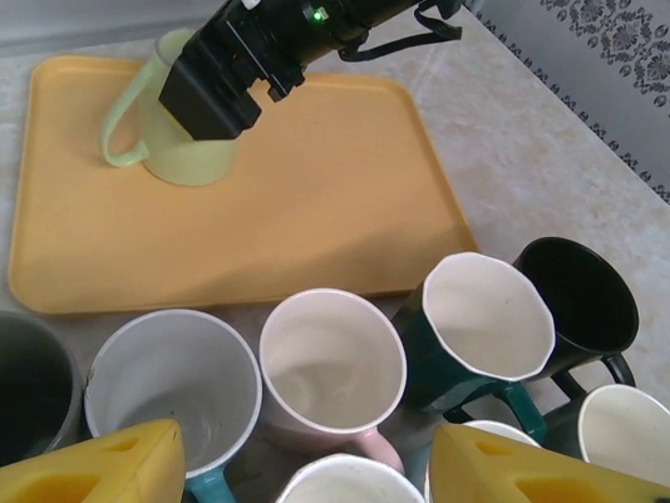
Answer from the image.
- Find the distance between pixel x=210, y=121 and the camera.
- 12.6 in
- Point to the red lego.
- Not in frame
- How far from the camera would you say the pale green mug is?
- 15.5 in
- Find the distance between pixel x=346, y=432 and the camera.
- 9.4 in
